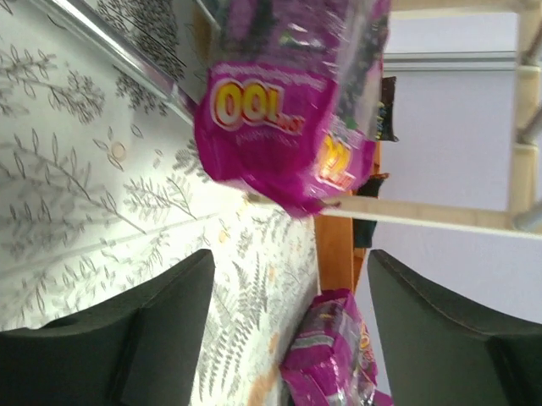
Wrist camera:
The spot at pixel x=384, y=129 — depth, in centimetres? 53.6 centimetres from the camera.
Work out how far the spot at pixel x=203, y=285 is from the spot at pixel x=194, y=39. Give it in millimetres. Looks like 138 millimetres.
